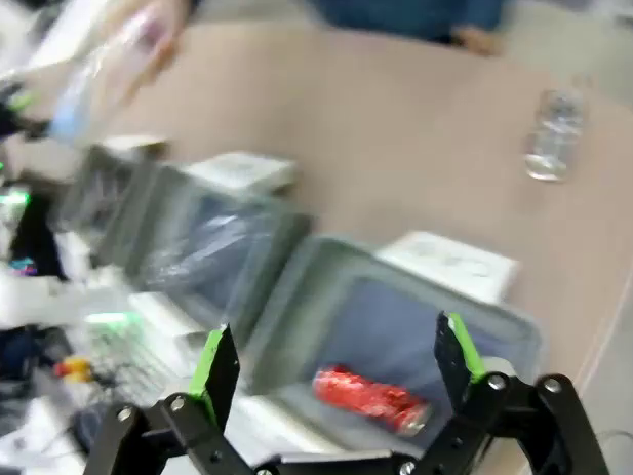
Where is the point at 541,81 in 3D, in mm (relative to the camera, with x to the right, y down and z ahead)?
(325, -228, 441)

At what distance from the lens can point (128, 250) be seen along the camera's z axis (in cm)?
60.2

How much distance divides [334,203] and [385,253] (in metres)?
0.18

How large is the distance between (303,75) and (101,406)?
944mm

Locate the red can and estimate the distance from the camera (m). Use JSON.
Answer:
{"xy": [371, 397], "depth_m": 0.403}

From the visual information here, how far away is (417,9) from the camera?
0.57 meters

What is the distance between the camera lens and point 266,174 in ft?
1.72

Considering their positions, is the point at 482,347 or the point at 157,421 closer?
the point at 157,421

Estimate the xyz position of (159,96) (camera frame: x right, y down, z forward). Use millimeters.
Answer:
(-393, -352, 835)

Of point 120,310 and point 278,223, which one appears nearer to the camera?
point 278,223

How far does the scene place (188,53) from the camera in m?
0.83

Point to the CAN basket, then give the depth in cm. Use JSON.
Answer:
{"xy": [290, 299], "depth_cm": 44.1}

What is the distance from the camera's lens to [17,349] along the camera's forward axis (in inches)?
67.31

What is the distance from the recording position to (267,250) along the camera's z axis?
464 millimetres

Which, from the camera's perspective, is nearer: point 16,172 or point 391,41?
point 391,41

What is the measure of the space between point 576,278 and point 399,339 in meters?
0.24

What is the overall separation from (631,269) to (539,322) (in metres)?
0.14

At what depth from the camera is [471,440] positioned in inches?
2.97

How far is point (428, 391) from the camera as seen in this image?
16.34 inches

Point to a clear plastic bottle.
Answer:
[555, 144]
